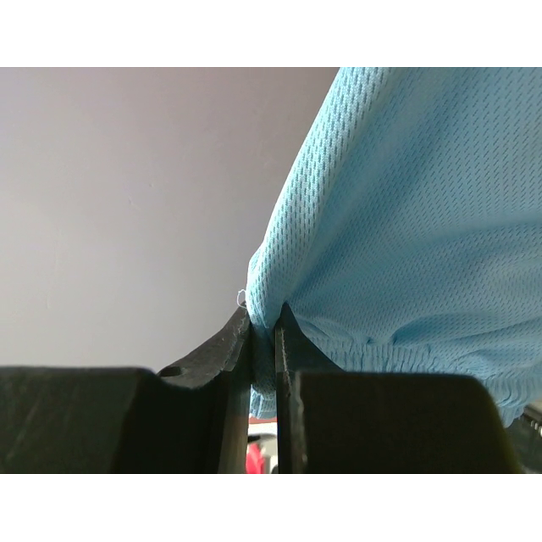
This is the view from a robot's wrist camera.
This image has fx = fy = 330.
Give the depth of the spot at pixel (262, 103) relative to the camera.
70.2 centimetres
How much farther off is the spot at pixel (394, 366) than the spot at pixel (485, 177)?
4.0 centimetres
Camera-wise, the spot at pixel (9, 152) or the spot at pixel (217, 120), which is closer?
The spot at pixel (9, 152)
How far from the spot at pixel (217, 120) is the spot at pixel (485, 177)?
63.8 centimetres
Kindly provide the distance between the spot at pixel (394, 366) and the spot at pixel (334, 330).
4.0 centimetres
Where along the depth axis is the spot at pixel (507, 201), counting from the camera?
13.8 centimetres
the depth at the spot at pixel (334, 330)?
16.4 centimetres
